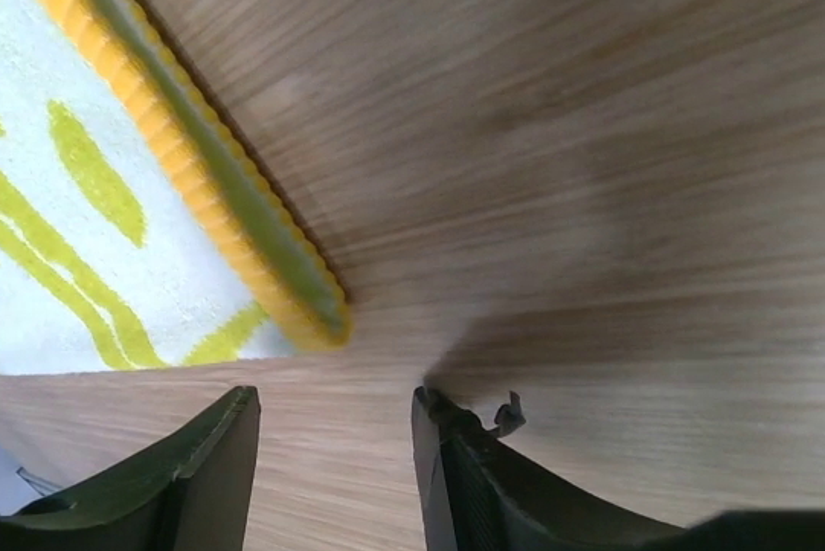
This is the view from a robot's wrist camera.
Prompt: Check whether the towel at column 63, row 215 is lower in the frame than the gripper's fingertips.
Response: No.

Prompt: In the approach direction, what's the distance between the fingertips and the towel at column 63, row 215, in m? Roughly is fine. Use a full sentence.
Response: The forward offset of the towel at column 63, row 215 from the gripper's fingertips along the tool axis is 0.06 m.

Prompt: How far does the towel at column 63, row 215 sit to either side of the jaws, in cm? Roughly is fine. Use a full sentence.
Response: In the left-right direction, the towel at column 63, row 215 is displaced from the claw by 8 cm left.

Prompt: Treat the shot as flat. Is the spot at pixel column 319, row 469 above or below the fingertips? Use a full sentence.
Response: In the shot, the spot at pixel column 319, row 469 is below the fingertips.

